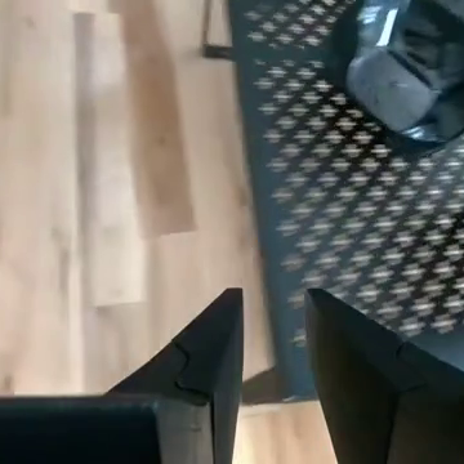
hmm, the black perforated metal rack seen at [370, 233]... left of my hand or right?
Answer: right
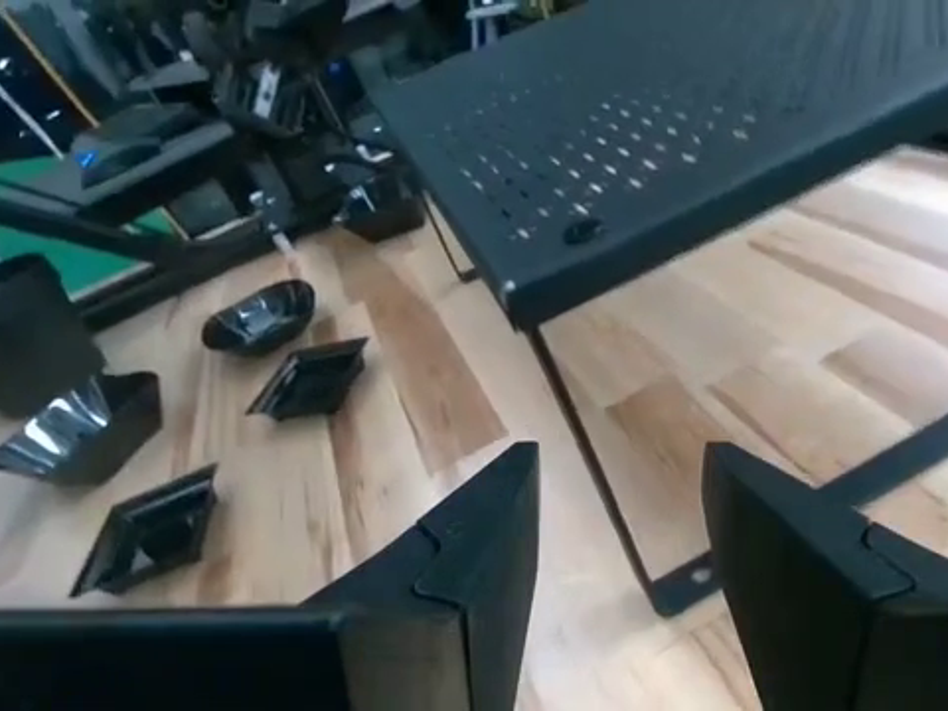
hmm, the glossy black dish seen at [76, 443]... left of my hand or right?
Answer: left
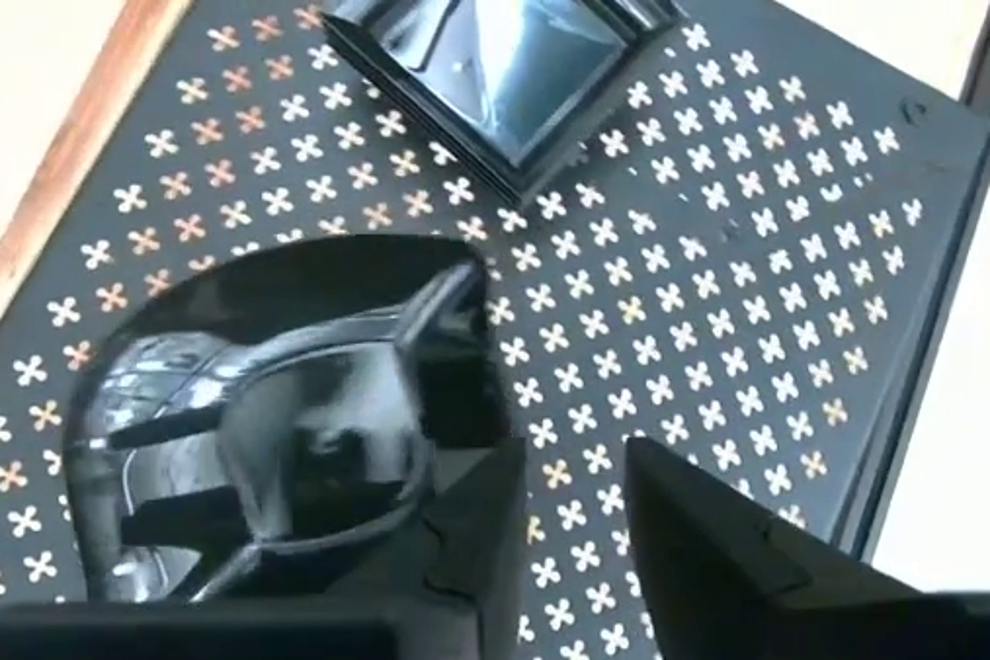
hmm, the glossy black square mini plate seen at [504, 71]... left of my hand or right?
Answer: left
